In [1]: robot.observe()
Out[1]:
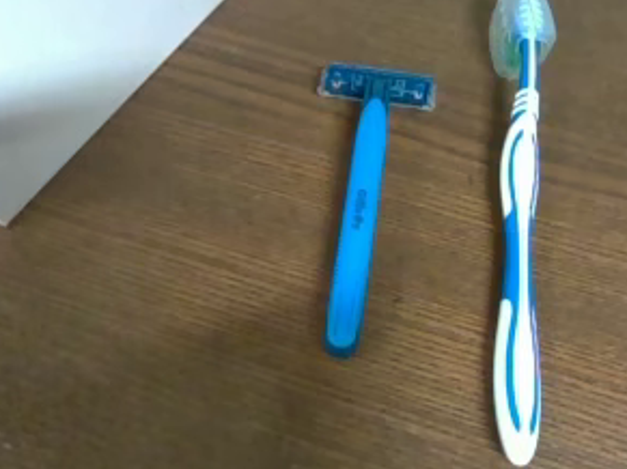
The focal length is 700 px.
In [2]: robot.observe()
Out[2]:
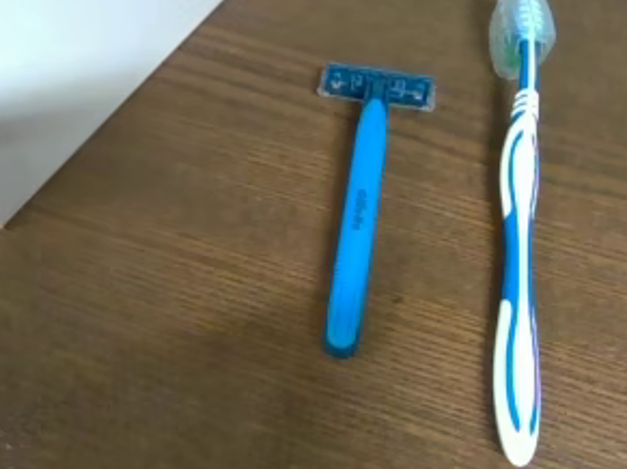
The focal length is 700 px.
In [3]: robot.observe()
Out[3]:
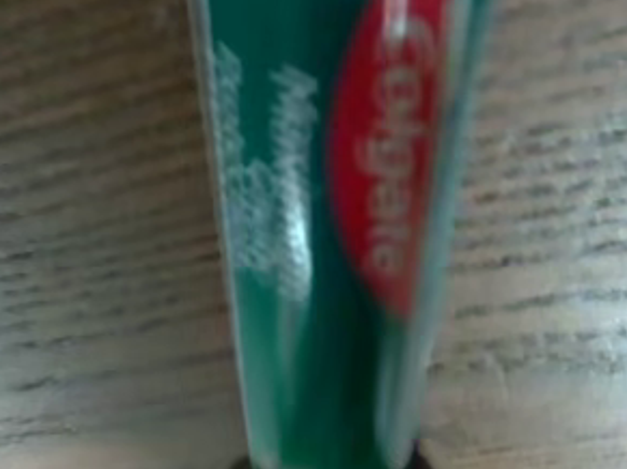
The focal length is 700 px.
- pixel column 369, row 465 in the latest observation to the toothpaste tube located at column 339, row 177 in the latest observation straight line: 3.1 centimeters
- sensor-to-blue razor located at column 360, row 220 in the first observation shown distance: 22.1 centimeters
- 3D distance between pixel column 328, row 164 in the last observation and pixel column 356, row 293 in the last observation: 1.3 centimeters
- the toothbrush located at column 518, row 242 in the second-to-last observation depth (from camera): 22.3 centimeters
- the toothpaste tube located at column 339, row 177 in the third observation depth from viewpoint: 6.6 centimeters
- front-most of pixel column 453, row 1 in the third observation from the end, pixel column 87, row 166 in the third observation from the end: pixel column 87, row 166 in the third observation from the end
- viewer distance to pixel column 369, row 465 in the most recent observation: 7.4 centimeters
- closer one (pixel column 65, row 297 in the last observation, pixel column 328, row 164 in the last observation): pixel column 328, row 164 in the last observation
